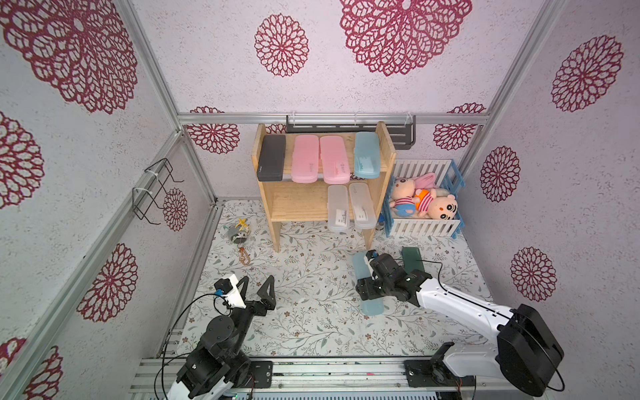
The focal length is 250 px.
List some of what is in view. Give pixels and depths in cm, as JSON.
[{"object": "orange striped plush doll", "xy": [437, 203], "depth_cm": 102.7}, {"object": "blue white toy crib", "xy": [448, 176], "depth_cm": 116.7}, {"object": "pink plush doll", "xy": [404, 190], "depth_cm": 106.4}, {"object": "small toy with yellow star", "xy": [240, 234], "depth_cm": 102.7}]
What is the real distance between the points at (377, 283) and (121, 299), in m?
0.741
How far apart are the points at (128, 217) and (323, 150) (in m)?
0.588
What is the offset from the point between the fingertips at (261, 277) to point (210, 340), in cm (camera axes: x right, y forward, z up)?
-5.7, -20.5, -8.3
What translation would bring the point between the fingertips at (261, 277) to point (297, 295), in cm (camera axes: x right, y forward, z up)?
8.7, 20.3, -11.0
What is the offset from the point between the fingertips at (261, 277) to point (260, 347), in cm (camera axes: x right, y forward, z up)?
-2.3, 8.6, -24.7
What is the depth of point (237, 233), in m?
1.026
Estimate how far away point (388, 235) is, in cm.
108.6
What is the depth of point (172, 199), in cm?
95.8
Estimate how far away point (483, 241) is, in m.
1.031
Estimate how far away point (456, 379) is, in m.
0.635
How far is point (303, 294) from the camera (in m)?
0.925
